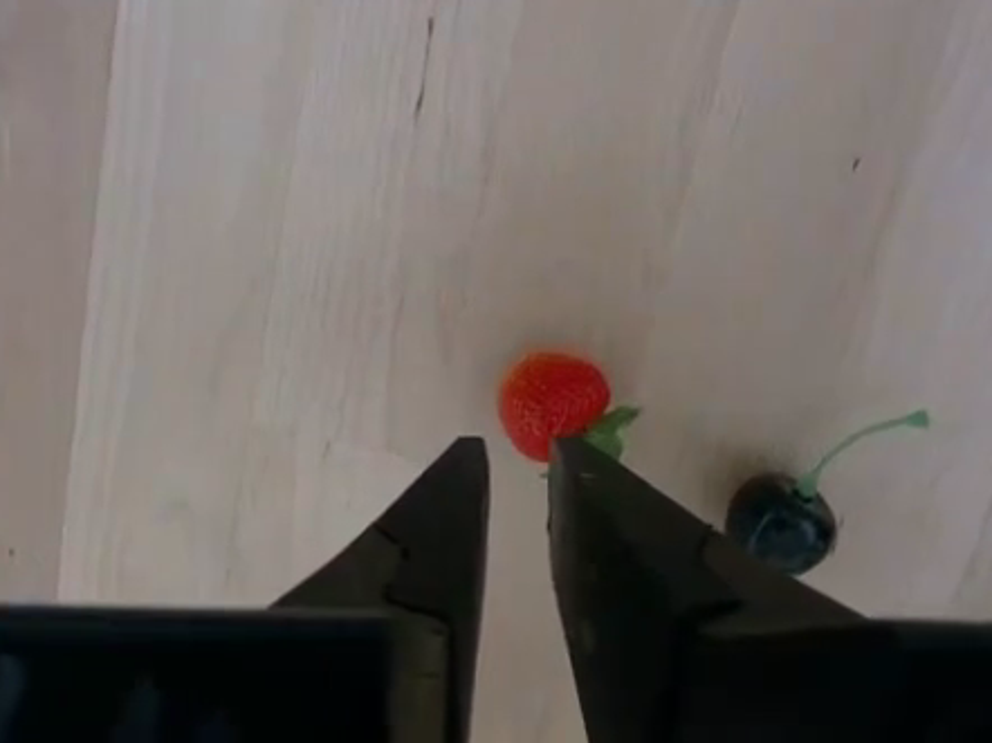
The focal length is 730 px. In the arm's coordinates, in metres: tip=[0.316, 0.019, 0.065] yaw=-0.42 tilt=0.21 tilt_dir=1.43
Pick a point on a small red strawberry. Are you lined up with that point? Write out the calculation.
Small red strawberry: pixel (553, 402)
Going straight down, the gripper lands at: (506, 386)
Offset right in the image: about 0.011 m
Offset up in the image: about -0.003 m
Image right, in the arm's axes = (cos(yaw), sin(yaw)) = (cos(-0.42), sin(-0.42)) = (0.913, -0.408)
Image up, in the arm's axes = (-sin(yaw), cos(yaw)) = (0.408, 0.913)
Move = offset right * image right + offset up * image up = 0.011 * (0.913, -0.408) + (-0.003) * (0.408, 0.913) = (0.009, -0.007) m
New position = tip + move = (0.316, 0.019) + (0.009, -0.007) = (0.325, 0.012) m
Length of the move = sqrt(0.009^2 + (-0.007)^2) = 0.011 m
Lined up (within 0.02 m)? 0.011 < 0.02, so yes
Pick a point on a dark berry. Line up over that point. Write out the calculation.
Dark berry: pixel (782, 521)
Going straight down, the gripper lands at: (506, 386)
Offset right in the image: about 0.063 m
Offset up in the image: about -0.029 m
Image right, in the arm's axes = (cos(yaw), sin(yaw)) = (cos(-0.42), sin(-0.42)) = (0.913, -0.408)
Image up, in the arm's axes = (-sin(yaw), cos(yaw)) = (0.408, 0.913)
Move = offset right * image right + offset up * image up = 0.063 * (0.913, -0.408) + (-0.029) * (0.408, 0.913) = (0.046, -0.052) m
New position = tip + move = (0.316, 0.019) + (0.046, -0.052) = (0.362, -0.033) m
Length of the move = sqrt(0.046^2 + (-0.052)^2) = 0.069 m
Lined up before the move (within 0.02 m)? 0.069 >= 0.02, so no
